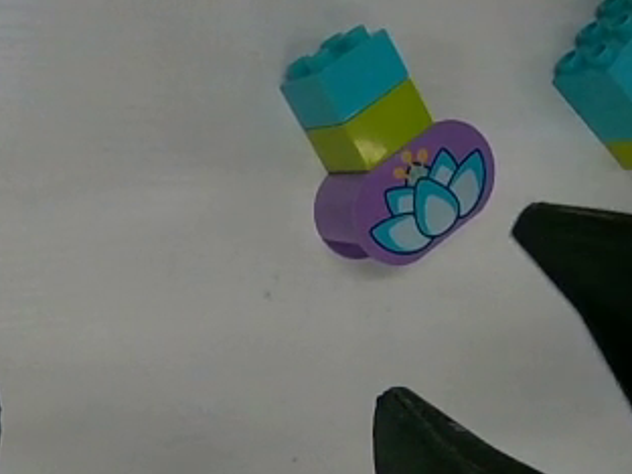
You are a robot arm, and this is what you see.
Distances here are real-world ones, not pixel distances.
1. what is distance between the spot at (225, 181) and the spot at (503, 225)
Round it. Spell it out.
Thirteen centimetres.
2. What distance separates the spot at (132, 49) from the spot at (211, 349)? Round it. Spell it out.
Eleven centimetres.
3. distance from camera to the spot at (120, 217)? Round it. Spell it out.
Twenty-eight centimetres.
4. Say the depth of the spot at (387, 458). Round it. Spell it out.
Fourteen centimetres.
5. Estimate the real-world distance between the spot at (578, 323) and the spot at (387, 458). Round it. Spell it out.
Twenty-six centimetres.
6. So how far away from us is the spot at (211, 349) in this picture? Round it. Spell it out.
Twenty-nine centimetres.
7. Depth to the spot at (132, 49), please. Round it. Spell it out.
Twenty-eight centimetres.
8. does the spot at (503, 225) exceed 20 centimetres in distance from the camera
Yes.
